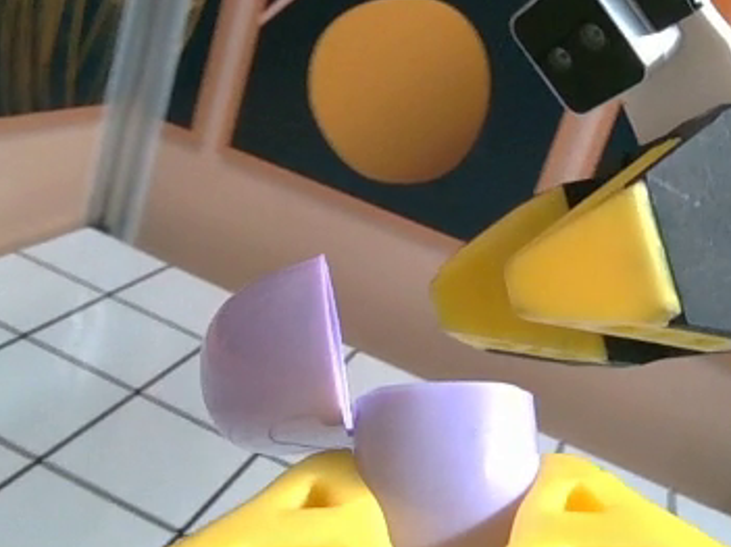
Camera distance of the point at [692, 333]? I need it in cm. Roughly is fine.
Somewhere near 19 centimeters.

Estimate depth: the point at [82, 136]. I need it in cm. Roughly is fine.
Approximately 82 centimeters.

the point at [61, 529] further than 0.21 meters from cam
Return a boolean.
True

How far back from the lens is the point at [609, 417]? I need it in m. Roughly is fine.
The point at [609, 417] sits about 0.78 meters away.

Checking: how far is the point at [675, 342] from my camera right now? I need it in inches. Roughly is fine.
About 8 inches.

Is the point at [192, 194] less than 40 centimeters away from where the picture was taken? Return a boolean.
False

